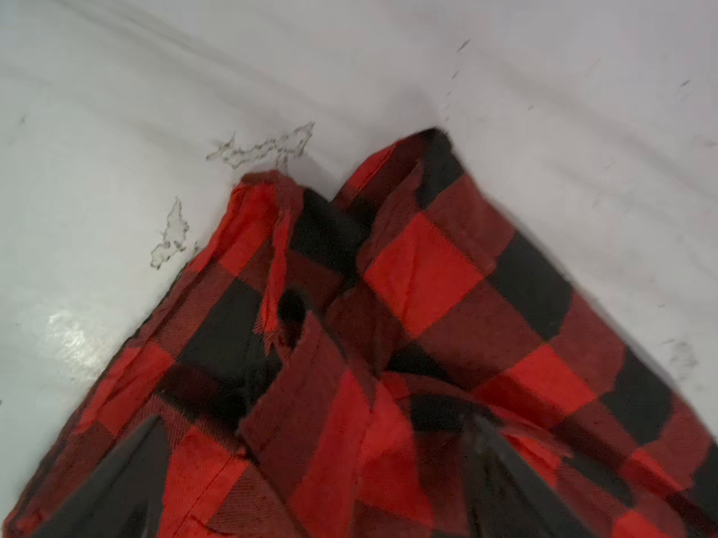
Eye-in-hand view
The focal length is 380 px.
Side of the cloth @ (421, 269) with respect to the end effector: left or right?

right

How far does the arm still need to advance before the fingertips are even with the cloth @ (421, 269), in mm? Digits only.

76

